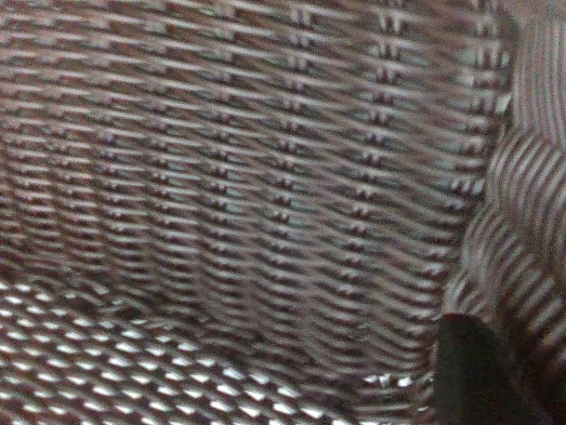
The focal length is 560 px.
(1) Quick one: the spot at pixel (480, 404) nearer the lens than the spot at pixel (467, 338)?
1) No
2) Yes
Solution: 2)
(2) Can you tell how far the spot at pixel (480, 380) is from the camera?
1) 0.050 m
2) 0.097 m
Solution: 2)
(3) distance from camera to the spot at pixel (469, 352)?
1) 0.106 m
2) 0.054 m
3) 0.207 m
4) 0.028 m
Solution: 1)
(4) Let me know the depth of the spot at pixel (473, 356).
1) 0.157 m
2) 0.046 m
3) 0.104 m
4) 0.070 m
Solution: 3)
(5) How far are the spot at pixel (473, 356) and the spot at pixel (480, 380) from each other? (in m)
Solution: 0.008 m
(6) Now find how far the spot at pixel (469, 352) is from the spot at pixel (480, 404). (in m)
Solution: 0.016 m
